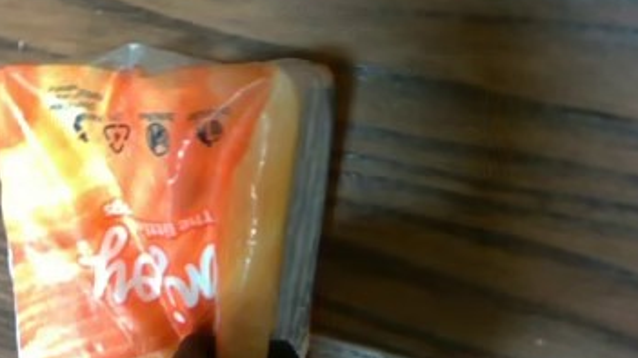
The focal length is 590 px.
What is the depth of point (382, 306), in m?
0.101
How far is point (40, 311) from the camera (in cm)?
10.6
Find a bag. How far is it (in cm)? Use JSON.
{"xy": [164, 146], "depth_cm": 9.2}
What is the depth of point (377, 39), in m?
0.094
